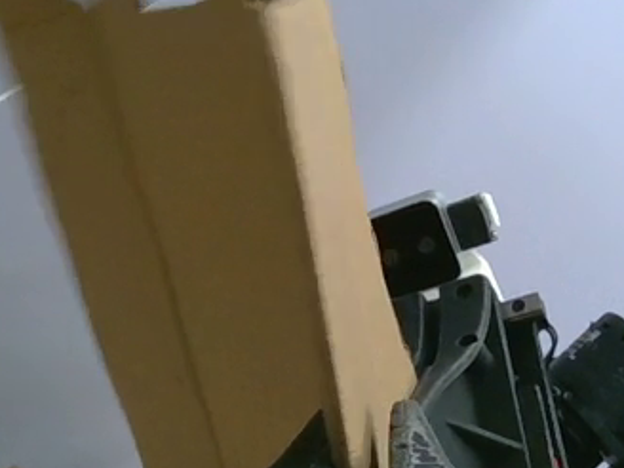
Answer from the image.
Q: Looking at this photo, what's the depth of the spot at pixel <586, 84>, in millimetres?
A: 686 mm
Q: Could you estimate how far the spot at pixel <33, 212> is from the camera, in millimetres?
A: 743 mm
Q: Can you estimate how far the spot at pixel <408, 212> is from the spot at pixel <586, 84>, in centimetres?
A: 43.0 cm
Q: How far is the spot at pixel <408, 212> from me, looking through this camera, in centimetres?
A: 33.9 cm
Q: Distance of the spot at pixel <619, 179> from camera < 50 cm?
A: no
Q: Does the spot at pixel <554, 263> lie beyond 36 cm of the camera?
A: yes
